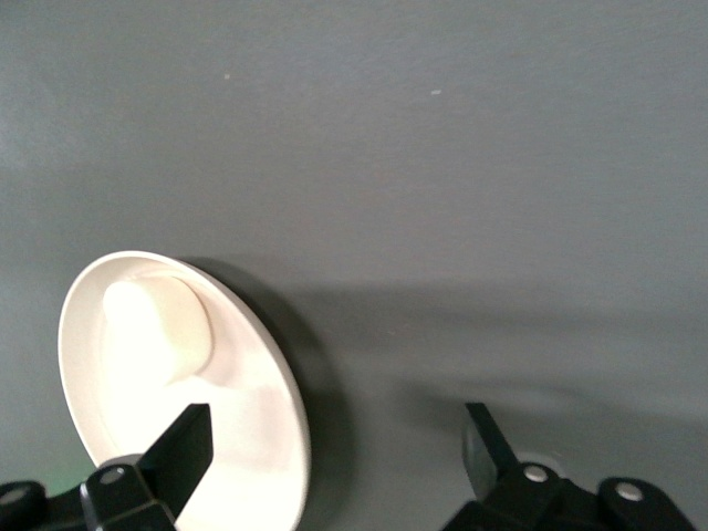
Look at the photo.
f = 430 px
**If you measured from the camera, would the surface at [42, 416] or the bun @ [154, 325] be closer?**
the bun @ [154, 325]

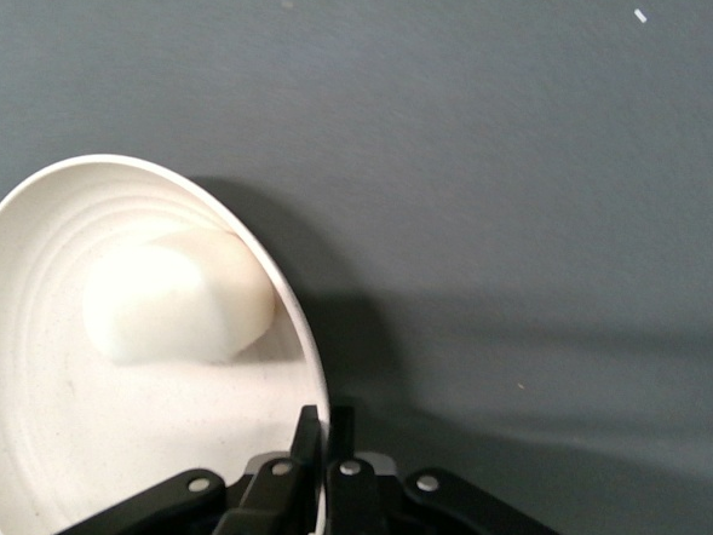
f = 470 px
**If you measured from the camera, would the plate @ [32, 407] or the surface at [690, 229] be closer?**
the surface at [690, 229]

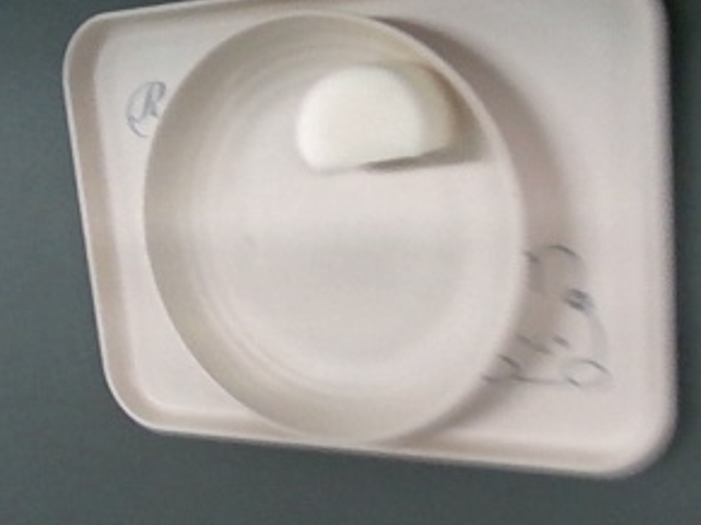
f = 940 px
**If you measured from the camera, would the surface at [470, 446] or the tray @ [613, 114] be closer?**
the tray @ [613, 114]

